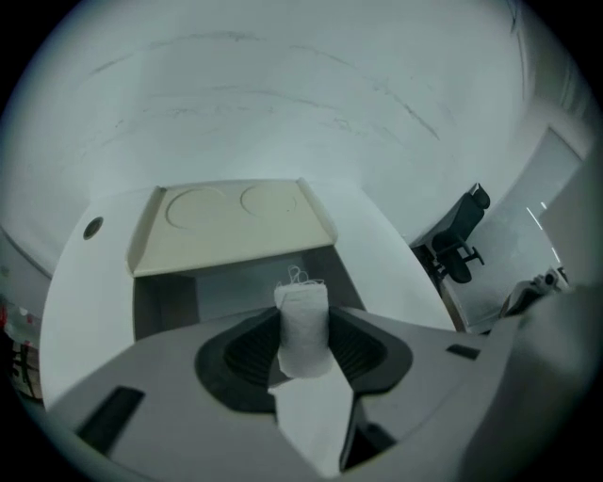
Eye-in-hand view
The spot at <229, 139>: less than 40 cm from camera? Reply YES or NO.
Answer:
YES
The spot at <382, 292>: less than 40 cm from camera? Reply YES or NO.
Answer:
YES
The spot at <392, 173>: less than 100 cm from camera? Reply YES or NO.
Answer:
YES
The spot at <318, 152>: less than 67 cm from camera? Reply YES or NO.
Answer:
YES
